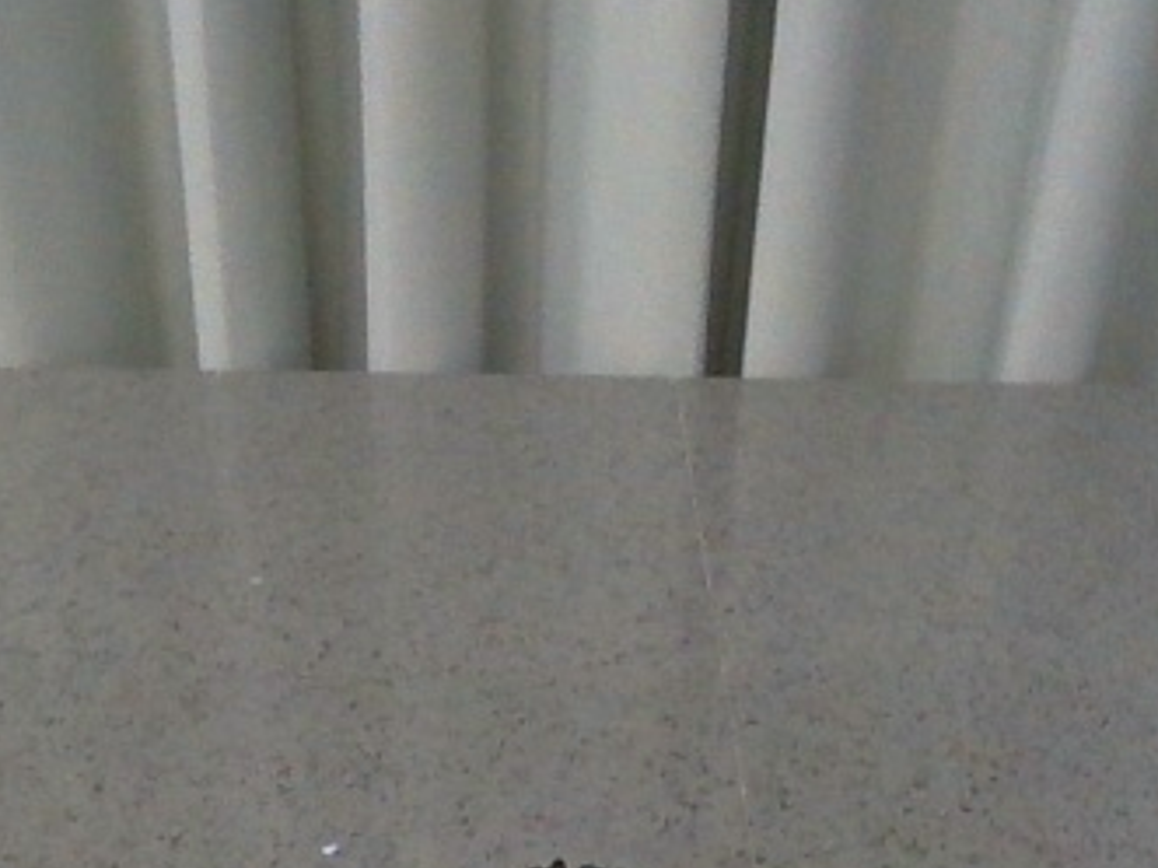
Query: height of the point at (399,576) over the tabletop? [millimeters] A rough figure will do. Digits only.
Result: 0
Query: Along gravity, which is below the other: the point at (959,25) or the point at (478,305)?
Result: point at (478,305)
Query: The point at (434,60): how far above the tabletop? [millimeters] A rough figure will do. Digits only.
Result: 136
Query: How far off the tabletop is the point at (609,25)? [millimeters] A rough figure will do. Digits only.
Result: 150
